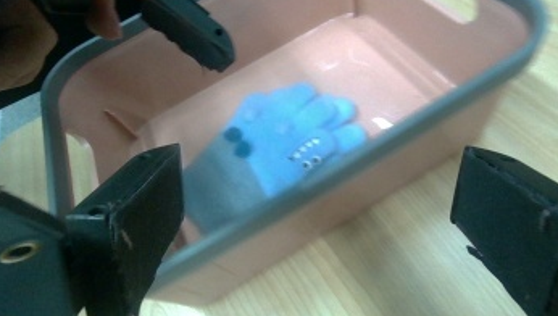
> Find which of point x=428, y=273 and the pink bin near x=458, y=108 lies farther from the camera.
Point x=428, y=273
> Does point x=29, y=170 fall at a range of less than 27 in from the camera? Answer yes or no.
Yes
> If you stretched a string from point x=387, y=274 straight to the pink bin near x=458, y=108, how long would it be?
4.1 in
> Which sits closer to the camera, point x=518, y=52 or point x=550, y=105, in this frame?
Point x=518, y=52
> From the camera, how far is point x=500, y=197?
3.0 in
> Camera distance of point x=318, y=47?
12.2 in
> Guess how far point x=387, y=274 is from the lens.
8.1 in
